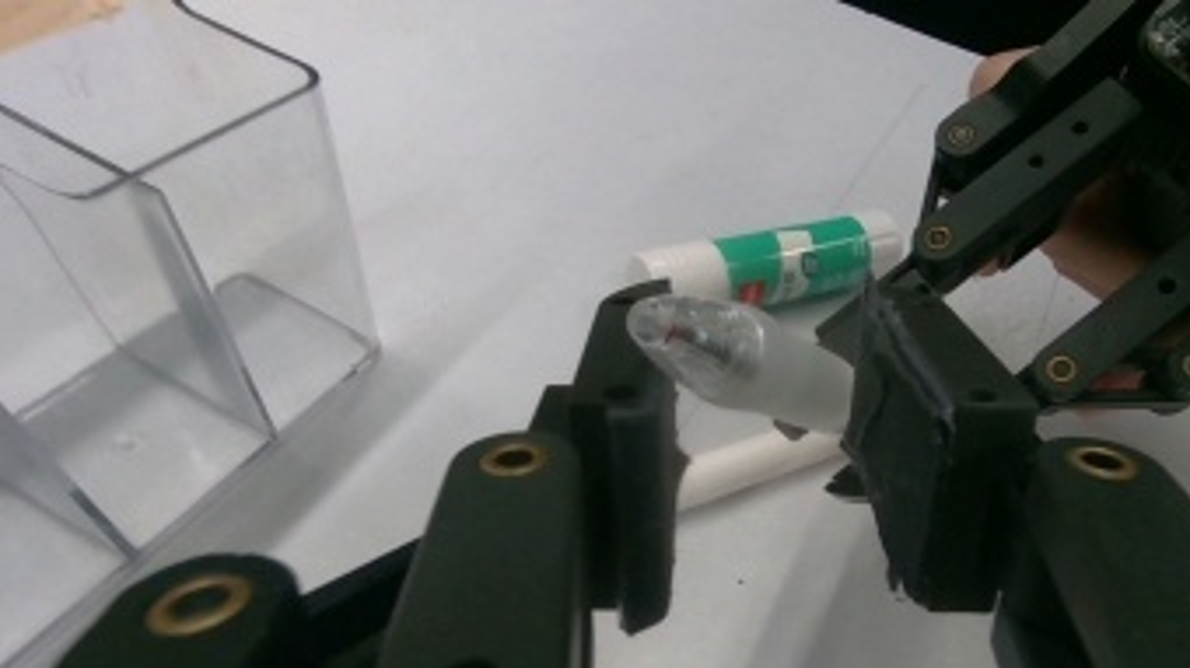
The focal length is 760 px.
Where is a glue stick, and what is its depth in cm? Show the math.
Location: (803, 260)
Edge pixels: (760, 233), (772, 302)
Apparent size = √((772 − 760)² + (302 − 233)²) = 70 px
Physical size ≈ 2.3 cm
Distance = focal length × physical size ÷ apparent size = 760 × 2.3 ÷ 70 = 25.0 cm
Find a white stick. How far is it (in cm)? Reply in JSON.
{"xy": [754, 463], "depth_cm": 21.0}
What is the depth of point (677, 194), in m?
0.297
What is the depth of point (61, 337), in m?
0.134
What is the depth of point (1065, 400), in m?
0.137
